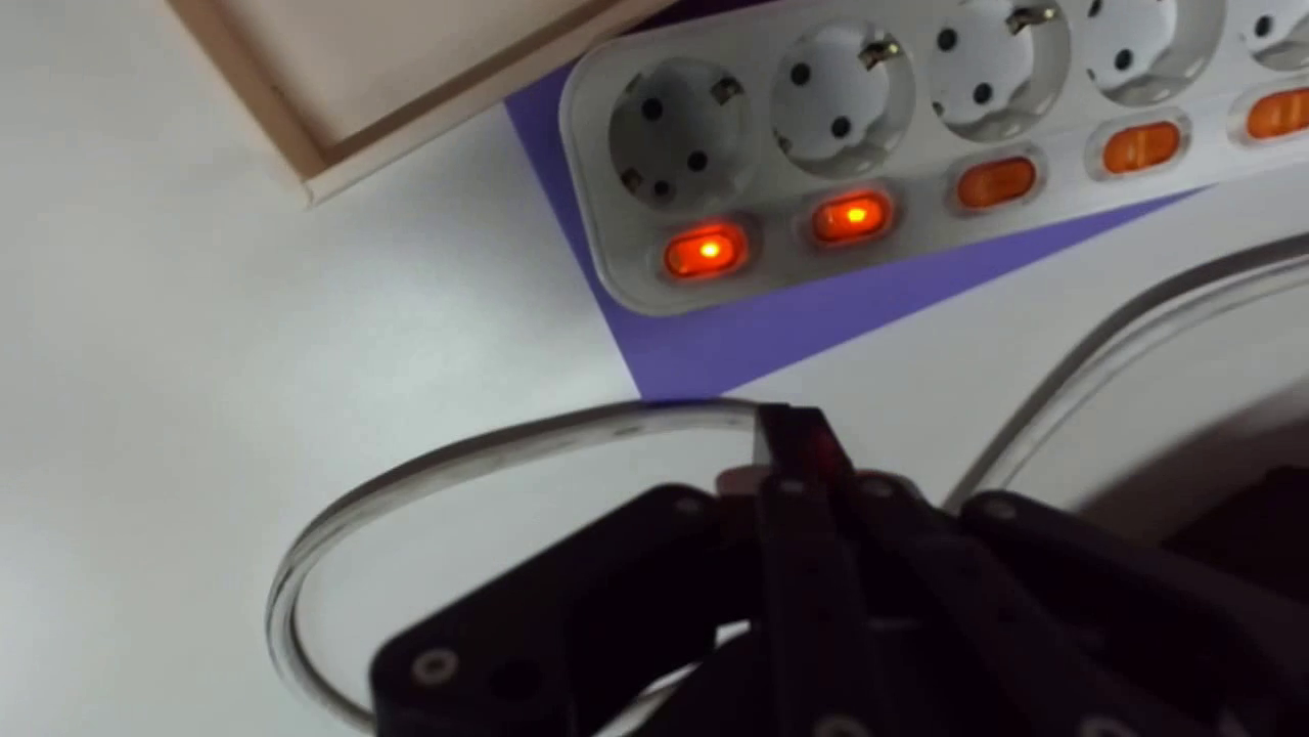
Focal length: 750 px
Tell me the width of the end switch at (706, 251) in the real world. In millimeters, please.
The end switch at (706, 251) measures 14 millimeters across.
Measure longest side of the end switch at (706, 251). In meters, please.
Measured end to end, the end switch at (706, 251) is approximately 0.024 meters.
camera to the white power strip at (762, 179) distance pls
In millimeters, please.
The camera sees the white power strip at (762, 179) at a depth of 200 millimeters.
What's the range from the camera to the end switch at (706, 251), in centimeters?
The end switch at (706, 251) sits 20.5 centimeters from the camera.
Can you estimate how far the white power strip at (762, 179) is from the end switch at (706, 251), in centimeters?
Between the end switch at (706, 251) and the white power strip at (762, 179), the distance is 2.4 centimeters.
